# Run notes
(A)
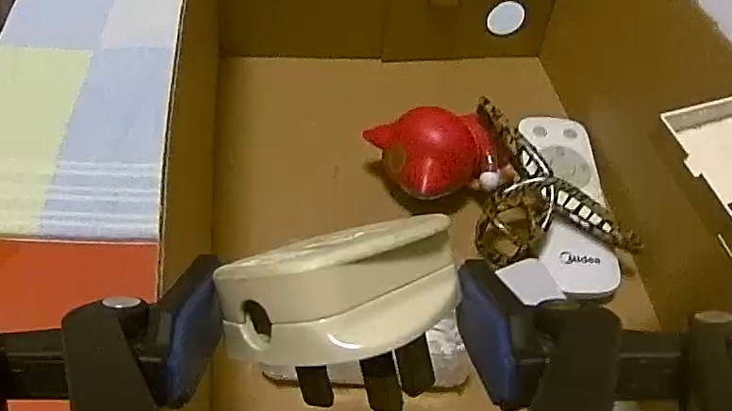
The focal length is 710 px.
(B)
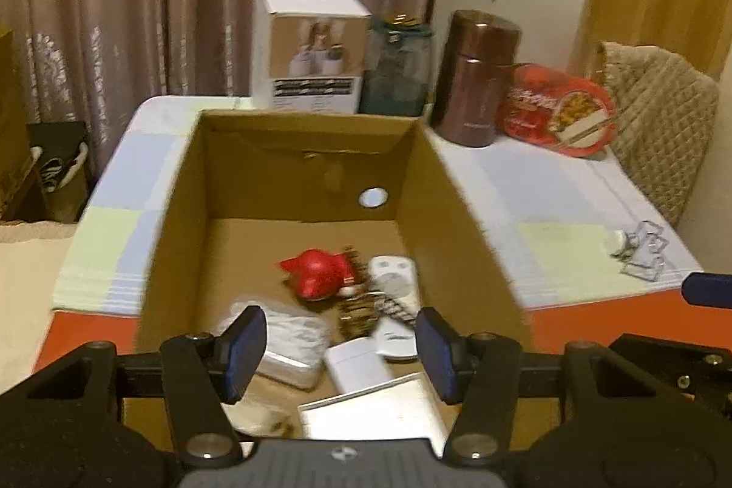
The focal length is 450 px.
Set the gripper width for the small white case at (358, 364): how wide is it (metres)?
0.043 metres
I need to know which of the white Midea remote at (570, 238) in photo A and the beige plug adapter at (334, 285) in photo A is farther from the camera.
the white Midea remote
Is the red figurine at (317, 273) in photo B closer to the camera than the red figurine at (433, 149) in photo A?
no
